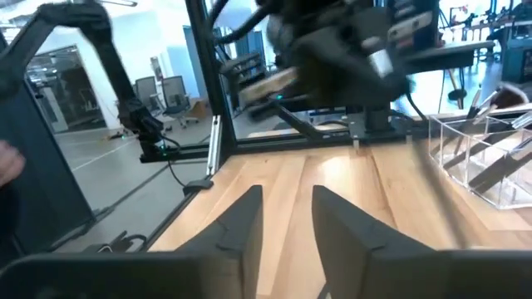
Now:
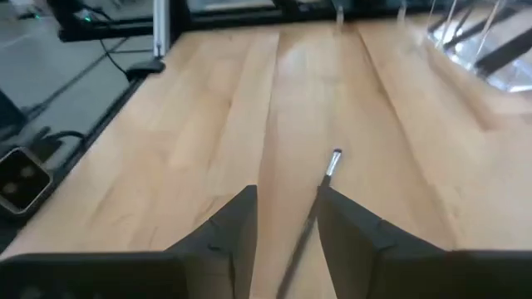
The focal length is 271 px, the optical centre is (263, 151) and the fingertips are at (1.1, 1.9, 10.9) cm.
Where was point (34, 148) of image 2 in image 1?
[114, 247]
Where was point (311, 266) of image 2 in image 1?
out of view
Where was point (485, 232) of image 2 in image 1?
out of view
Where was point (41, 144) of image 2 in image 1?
[119, 244]
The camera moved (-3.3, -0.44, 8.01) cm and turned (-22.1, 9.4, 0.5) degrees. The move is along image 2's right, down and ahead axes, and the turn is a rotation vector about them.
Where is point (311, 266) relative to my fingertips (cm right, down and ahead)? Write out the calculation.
Match in image 1: out of view, so can't triangulate
Depth ≈ 17.8 cm
Right of the camera = (x - centre x) × depth / focal length = (311 - 263) × 17.8 / 271 = 3.2 cm
Down from the camera = (y - centre y) × depth / focal length = (266 - 151) × 17.8 / 271 = 7.6 cm
Offset = (right, down, depth) - fingertips = (3.2, 7.6, 17.8) - (1.1, 1.9, 10.9) = (2.1, 5.7, 6.9) cm
Would the fingertips close on that exact spot? no
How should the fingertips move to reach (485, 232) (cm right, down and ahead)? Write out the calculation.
Match in image 1: out of view, so can't triangulate
Depth ≈ 18.3 cm
Right of the camera = (x - centre x) × depth / focal length = (485 - 263) × 18.3 / 271 = 15.0 cm
Down from the camera = (y - centre y) × depth / focal length = (232 - 151) × 18.3 / 271 = 5.5 cm
Offset = (right, down, depth) - fingertips = (15.0, 5.5, 18.3) - (1.1, 1.9, 10.9) = (13.9, 3.6, 7.4) cm
Would the fingertips close on that exact spot? no
